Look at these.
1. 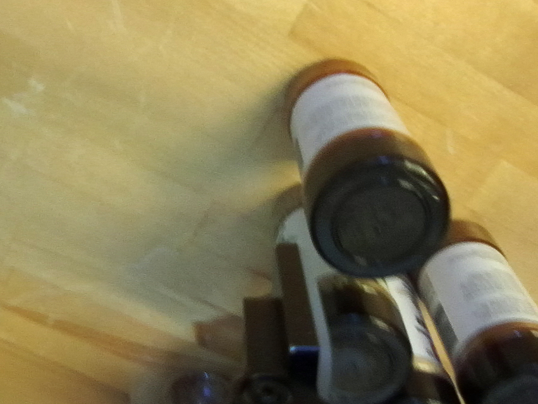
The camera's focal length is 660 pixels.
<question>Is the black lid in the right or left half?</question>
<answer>right</answer>
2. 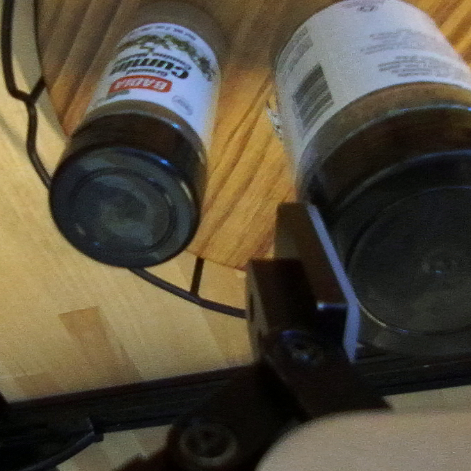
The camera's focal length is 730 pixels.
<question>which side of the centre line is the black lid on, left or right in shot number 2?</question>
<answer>left</answer>
